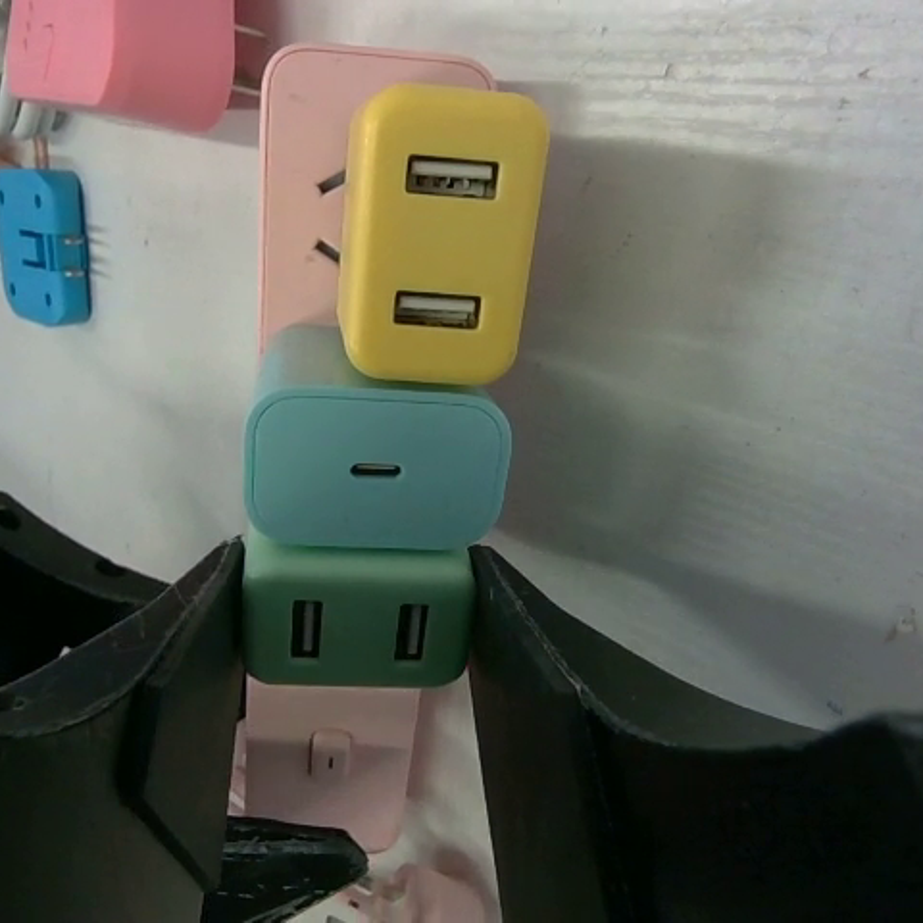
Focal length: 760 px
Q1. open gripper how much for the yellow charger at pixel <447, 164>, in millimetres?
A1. It's about 27 millimetres across.

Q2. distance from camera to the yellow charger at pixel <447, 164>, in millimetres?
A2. Estimated at 104 millimetres.

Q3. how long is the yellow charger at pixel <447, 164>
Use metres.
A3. About 0.040 metres, I think.

